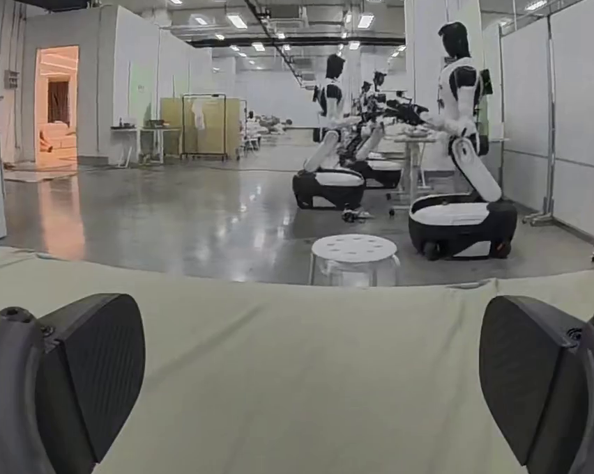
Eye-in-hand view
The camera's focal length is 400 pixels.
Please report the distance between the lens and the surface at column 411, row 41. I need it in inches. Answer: approx. 202.5 in
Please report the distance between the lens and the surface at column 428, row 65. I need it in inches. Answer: approx. 202.7 in
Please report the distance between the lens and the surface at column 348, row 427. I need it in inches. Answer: approx. 21.7 in
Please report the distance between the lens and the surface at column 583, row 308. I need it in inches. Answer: approx. 30.5 in
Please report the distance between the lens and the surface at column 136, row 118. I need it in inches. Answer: approx. 272.9 in
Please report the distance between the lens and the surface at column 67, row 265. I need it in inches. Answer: approx. 43.7 in
